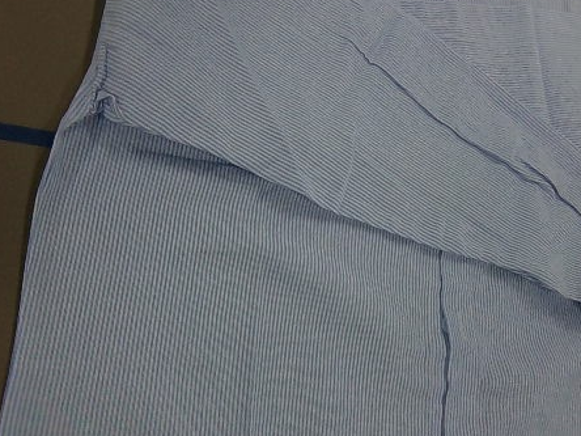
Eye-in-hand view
The picture puts pixel 251,9 at a depth of 16.8 inches.
Measured from the camera, the farther of pixel 513,110 and pixel 227,246 is pixel 513,110.
How much farther pixel 565,267 is than pixel 131,101 from the camera: 3.8 inches.
The distance of pixel 182,160 from pixel 513,110 is about 10.9 inches.
The real-world distance between pixel 565,267 and pixel 227,246 is approximately 10.6 inches.
The actual distance between pixel 131,101 and pixel 251,9 is close to 4.6 inches.
From where the picture was taken, pixel 467,330 is about 16.6 inches away.
